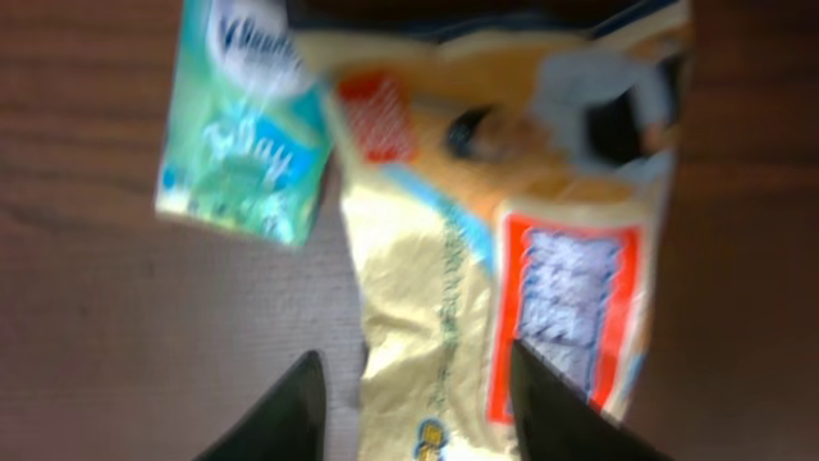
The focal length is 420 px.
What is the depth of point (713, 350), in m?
0.203
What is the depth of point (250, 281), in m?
0.175
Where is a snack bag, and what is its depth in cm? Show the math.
Position in the image: (248, 136)
Opposite edges: (170, 107), (327, 130)
Apparent size = sqrt((327 - 170)^2 + (130 - 107)^2) = 159 px
True size: about 4.7 cm
Depth = focal length * true size / apparent size = 420 * 4.7 / 159 = 12.4 cm
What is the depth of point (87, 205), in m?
0.160
